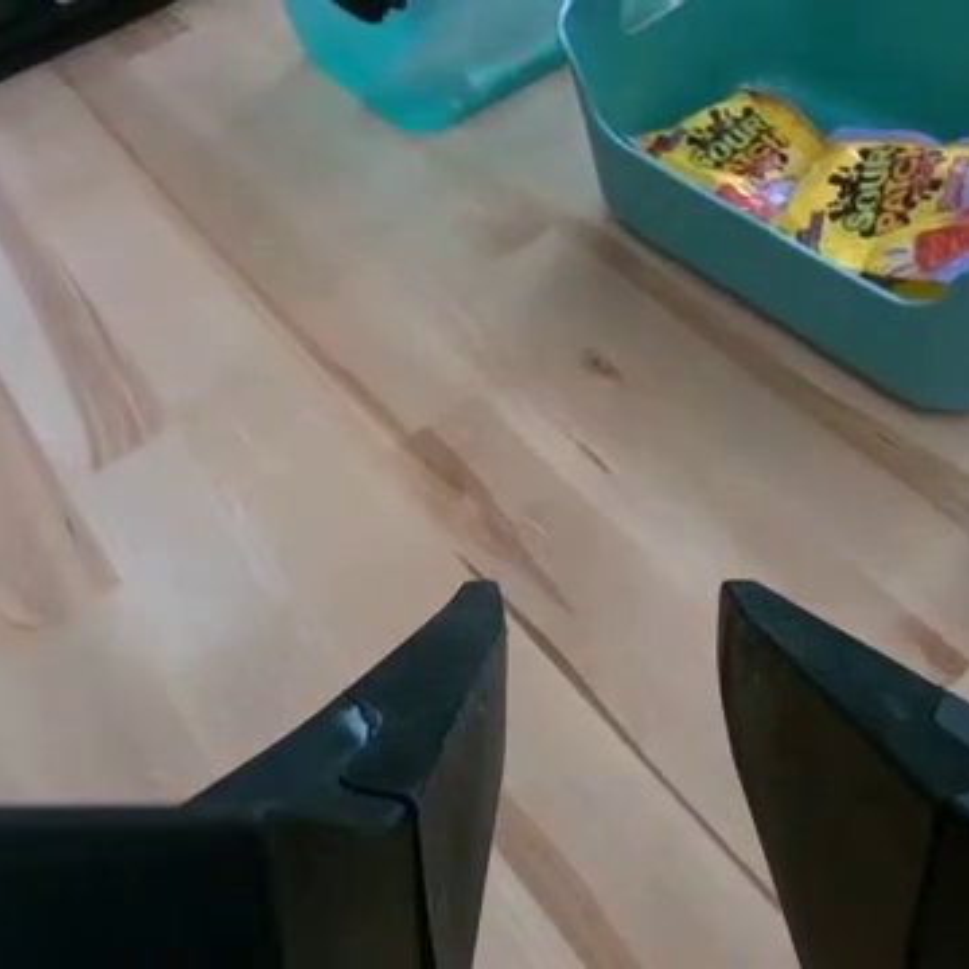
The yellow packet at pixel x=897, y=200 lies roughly 0.243 m from the fingertips.
